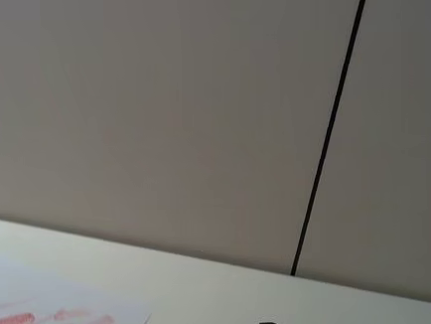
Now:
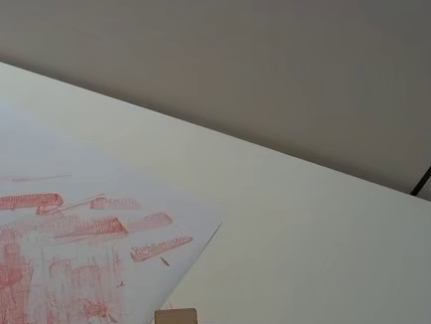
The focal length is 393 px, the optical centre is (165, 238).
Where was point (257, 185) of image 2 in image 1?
[175, 285]
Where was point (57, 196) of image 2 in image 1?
[30, 315]
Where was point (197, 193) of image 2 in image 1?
[131, 297]
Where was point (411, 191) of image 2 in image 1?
[290, 272]
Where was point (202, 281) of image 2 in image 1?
out of view
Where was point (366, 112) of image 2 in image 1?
[241, 225]
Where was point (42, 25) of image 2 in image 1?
[12, 190]
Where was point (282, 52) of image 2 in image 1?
[176, 194]
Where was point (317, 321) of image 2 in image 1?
out of view
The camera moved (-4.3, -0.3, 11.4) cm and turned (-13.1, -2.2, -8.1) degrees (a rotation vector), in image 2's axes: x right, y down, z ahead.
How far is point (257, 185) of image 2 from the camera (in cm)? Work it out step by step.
Match in image 1: (175, 285)
Lens distortion: small
Without the rotation = (175, 285) rotated by (13.1, 2.2, 8.1) degrees = (190, 197)
Shift in x = 190 - 257 = -67 px
Pixels from centre = 190 - 165 = 25 px
Depth = (focal length * move right - pixels from centre * move ahead) / shift = (393 * (-4.3) - 25 * 11.4) / (-67) = (-1689.9 - 285) / (-67) = -1974.9 / (-67) = 29.5 cm
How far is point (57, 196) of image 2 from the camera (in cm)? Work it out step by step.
Match in image 1: (30, 315)
Lens distortion: small
Without the rotation = (30, 315) rotated by (13.1, 2.2, 8.1) degrees = (45, 206)
Shift in x = 45 - 57 = -12 px
Pixels from centre = 45 - 165 = -120 px
Depth = (focal length * move right - pixels from centre * move ahead) / shift = (393 * (-4.3) - (-120) * 11.4) / (-12) = (-1689.9 - (-1368)) / (-12) = -321.9 / (-12) = 26.8 cm
